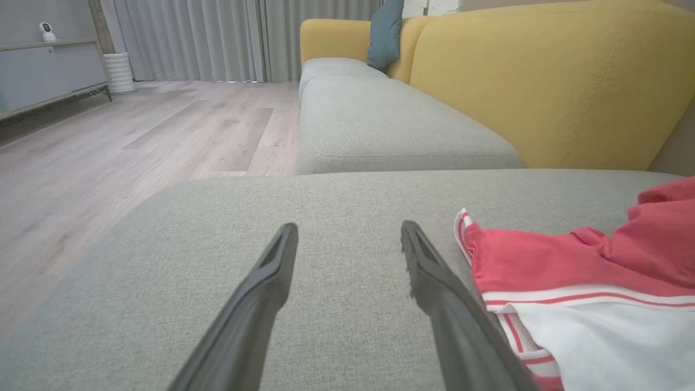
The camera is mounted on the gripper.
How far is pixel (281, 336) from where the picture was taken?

19.1 cm

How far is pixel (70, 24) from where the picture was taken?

214.9 cm

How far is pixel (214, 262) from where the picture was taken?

25.2 cm

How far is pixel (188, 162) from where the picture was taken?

129.8 cm

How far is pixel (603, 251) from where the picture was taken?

21.2 cm

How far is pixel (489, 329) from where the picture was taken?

6.2 cm

